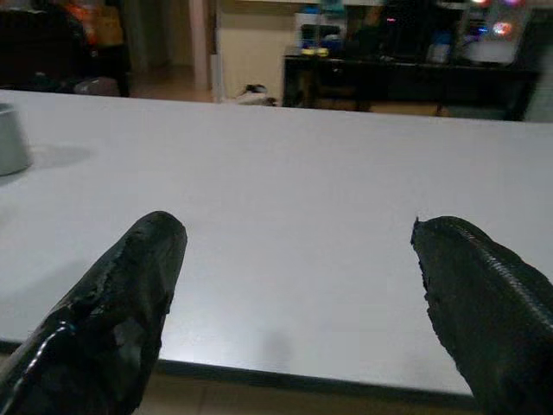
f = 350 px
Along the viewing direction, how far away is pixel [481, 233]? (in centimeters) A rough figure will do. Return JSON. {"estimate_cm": 8}
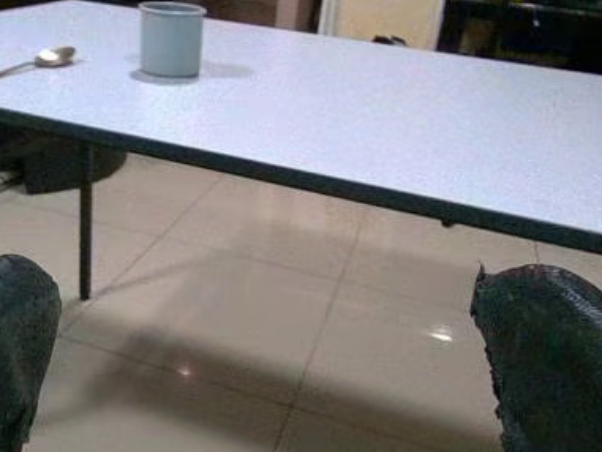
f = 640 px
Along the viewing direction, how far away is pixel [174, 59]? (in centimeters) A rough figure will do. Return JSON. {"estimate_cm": 76}
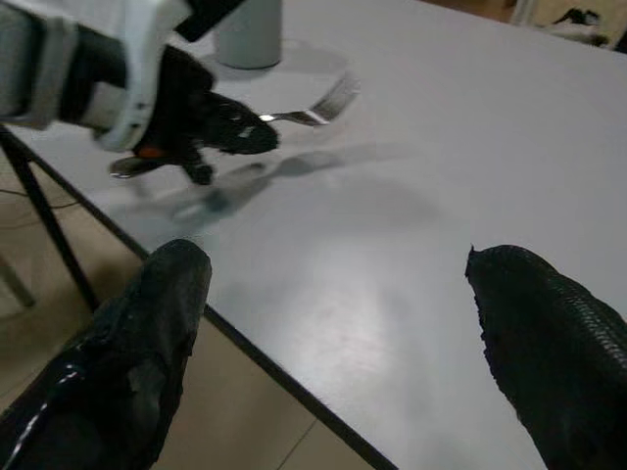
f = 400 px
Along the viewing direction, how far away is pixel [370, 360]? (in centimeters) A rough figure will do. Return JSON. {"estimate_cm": 20}
